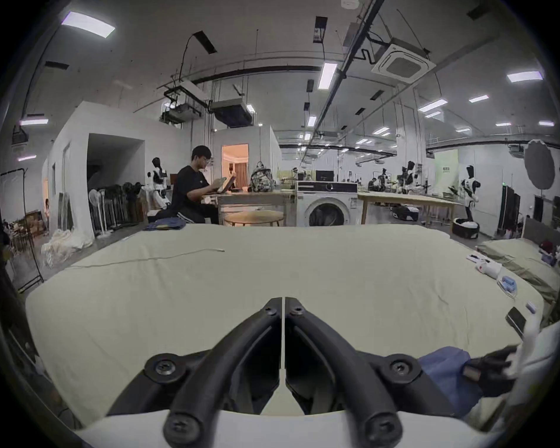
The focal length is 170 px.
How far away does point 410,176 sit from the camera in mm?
3306

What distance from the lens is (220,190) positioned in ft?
5.75

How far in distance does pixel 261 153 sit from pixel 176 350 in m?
6.64

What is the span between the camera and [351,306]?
350 mm

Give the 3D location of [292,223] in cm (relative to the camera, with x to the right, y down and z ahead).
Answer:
(13.0, -0.5, 174.1)

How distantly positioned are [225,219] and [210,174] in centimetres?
514.3

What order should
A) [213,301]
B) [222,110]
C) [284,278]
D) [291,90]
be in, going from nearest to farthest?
[213,301] < [284,278] < [222,110] < [291,90]

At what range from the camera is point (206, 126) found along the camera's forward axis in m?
5.35

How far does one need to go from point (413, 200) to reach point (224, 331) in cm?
201.1

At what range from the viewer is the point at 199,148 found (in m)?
1.59

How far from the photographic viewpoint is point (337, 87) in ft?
11.48

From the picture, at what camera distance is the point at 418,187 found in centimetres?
326.4

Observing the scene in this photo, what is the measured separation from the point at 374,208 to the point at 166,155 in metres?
7.59

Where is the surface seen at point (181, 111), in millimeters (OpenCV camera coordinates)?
(-3219, -3678, 4078)

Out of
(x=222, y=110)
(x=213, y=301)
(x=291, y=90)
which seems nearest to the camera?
(x=213, y=301)

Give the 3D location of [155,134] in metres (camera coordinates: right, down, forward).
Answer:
(-3.879, -2.785, 3.782)

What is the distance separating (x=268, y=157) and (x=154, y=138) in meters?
4.19

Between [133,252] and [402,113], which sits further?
[402,113]

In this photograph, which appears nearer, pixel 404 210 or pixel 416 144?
pixel 404 210

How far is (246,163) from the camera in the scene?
21.500 ft

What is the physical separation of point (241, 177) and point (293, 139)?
3531mm

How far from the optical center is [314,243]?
0.75 meters

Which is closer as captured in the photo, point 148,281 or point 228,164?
point 148,281
